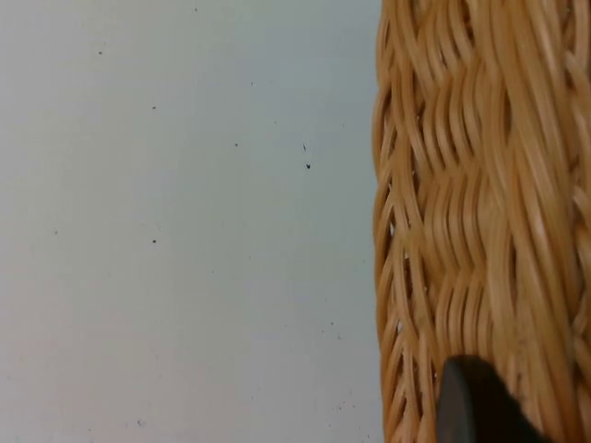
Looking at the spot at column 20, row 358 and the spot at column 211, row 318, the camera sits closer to the spot at column 20, row 358.
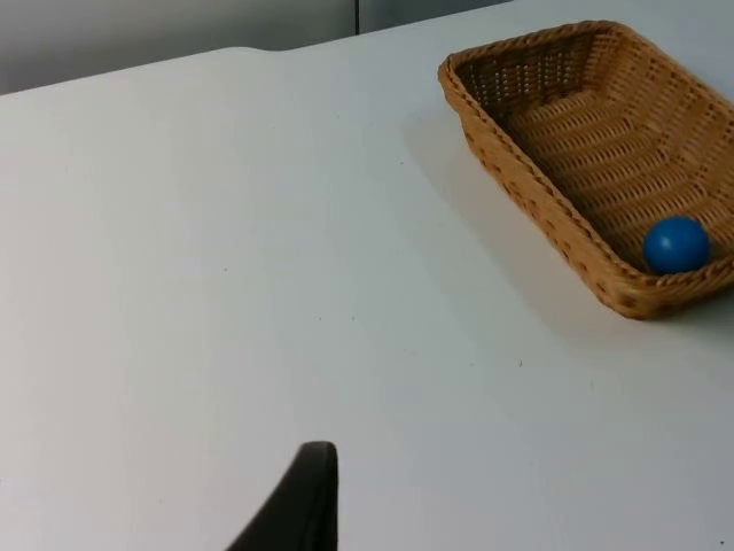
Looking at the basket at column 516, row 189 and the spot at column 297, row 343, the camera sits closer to the spot at column 297, row 343.
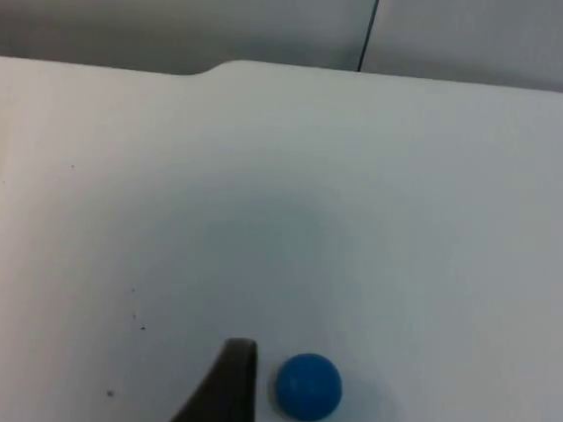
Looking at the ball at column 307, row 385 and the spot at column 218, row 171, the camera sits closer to the ball at column 307, row 385.
